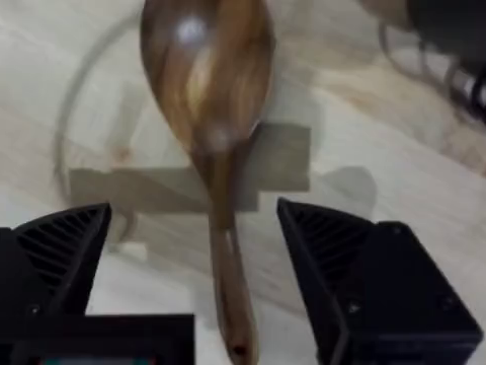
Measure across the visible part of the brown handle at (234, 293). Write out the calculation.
Actual span: about 2.2 cm
Edges: (216, 297), (247, 291)
Span in pixels = sqrt((247 - 216)^2 + (297 - 291)^2) = 32 px
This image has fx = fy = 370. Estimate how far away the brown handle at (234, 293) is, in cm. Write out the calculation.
Distance = focal length * actual span / span in pixels = 370 * 2.2 / 32 = 25.4 cm
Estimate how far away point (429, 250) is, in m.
0.240
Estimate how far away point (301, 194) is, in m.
0.230
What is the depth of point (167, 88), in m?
0.200
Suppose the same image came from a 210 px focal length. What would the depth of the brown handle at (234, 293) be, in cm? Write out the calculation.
Distance = focal length * actual span / span in pixels = 210 * 2.2 / 32 = 14.4 cm
